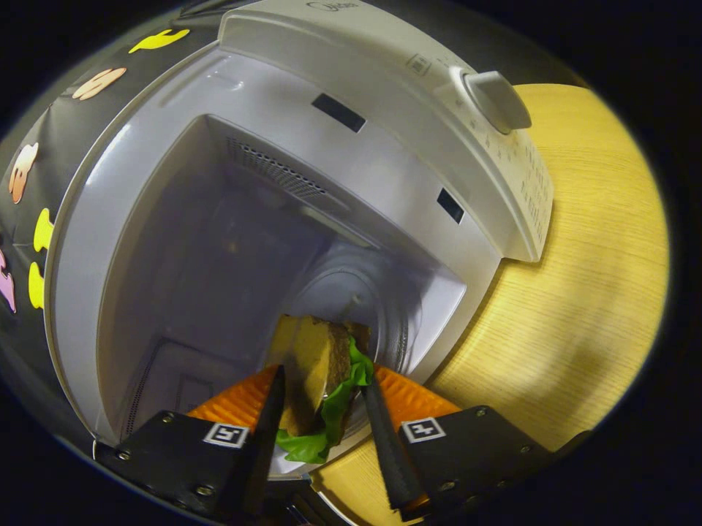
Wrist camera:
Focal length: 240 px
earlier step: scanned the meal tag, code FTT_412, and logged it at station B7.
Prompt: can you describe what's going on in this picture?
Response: a gripper with orange fingers is holding what looks like a sandwich with something green and leafy in it, right at the opening of a white microwave. the microwave is open and sits on a light wood surface. there's a dark surface with some colorful shapes on it off to the left.

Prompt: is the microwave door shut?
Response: no, it's open.

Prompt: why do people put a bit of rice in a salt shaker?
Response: the rice soaks up moisture so the salt doesn't clump.

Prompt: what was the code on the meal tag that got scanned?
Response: the meal tag code was FTT_412.

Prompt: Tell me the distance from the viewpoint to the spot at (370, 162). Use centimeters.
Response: I'd say 9.1 cm.

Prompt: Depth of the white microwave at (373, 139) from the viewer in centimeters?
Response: Estimated at 8.9 cm.

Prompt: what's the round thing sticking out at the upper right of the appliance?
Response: it's a white control knob.

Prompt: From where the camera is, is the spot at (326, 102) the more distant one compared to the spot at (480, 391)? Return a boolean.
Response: False

